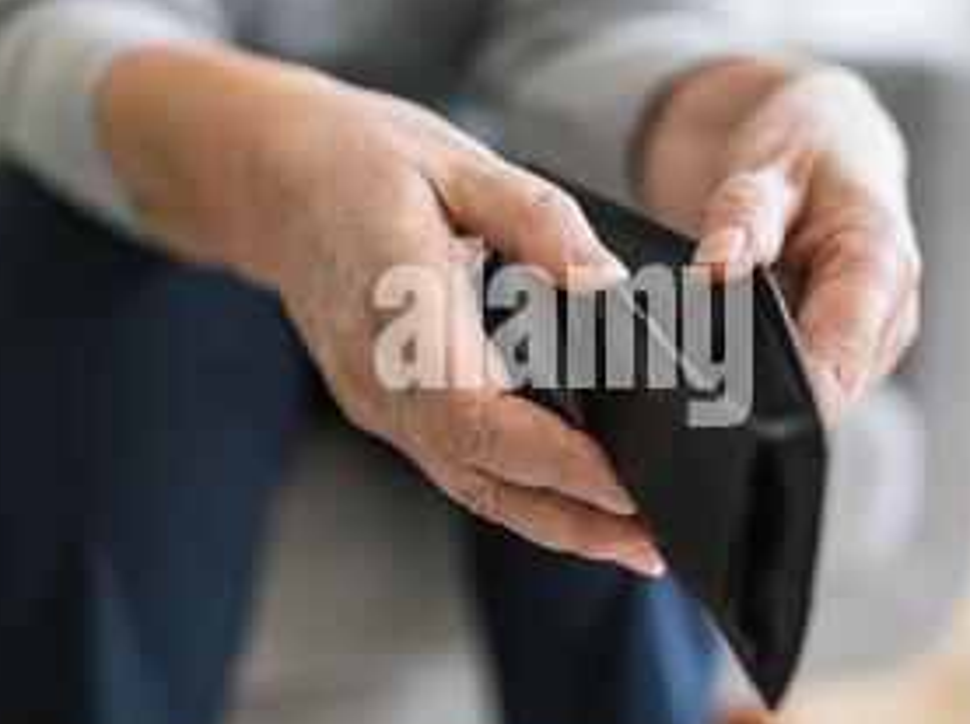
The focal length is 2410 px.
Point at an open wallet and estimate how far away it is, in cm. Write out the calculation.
Location: (698, 431)
Edges: (544, 173), (796, 662)
Size in pixels = √((796 − 544)² + (662 − 173)²) = 550 px
Physical size ≈ 14.0 cm
Depth = focal length × physical size / size in pixels = 2410 × 14.0 / 550 = 61.3 cm
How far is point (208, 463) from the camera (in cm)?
88.5
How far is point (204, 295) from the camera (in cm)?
89.4
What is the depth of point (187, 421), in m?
0.88
